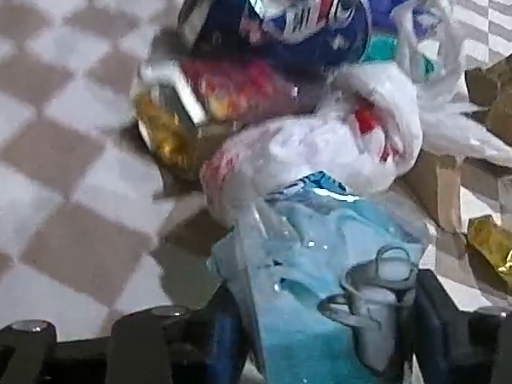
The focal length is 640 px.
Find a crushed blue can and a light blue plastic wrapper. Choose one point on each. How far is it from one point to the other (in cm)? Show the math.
Crushed blue can: at (326, 28), depth ≈ 34.5 cm
Light blue plastic wrapper: at (289, 255), depth ≈ 12.7 cm
Offset in the image plane ≈ 8.3 cm
Depth offset = 34.5 - 12.7 = 21.8 cm
Straight-line distance = √(offset in the image plane² + depth offset²) = √(8.3² + 21.8²) = 23.3 cm
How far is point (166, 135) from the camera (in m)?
0.276
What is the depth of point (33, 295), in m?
0.196
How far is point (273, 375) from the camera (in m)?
0.110
